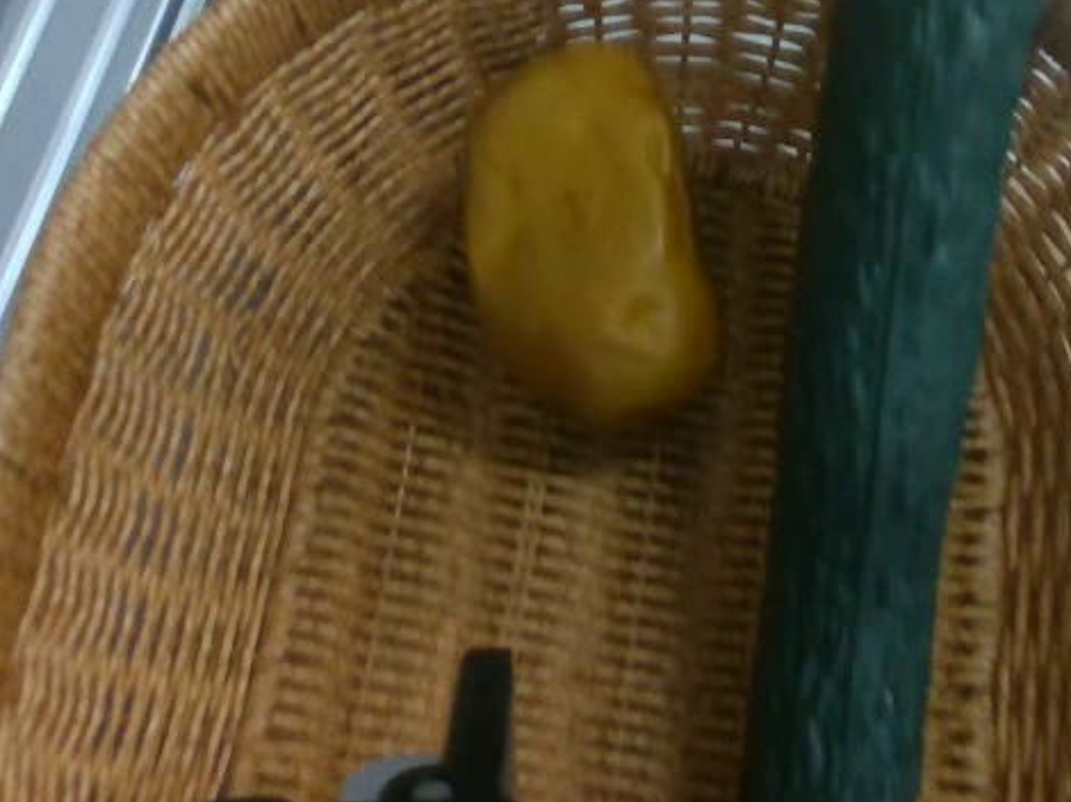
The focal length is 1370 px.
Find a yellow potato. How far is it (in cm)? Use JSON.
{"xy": [586, 240], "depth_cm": 31.4}
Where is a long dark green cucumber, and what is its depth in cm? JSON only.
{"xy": [894, 402], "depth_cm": 26.8}
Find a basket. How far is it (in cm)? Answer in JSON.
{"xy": [149, 420], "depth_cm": 32.1}
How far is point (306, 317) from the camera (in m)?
0.351
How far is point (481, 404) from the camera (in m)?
0.349
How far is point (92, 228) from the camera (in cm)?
30.3
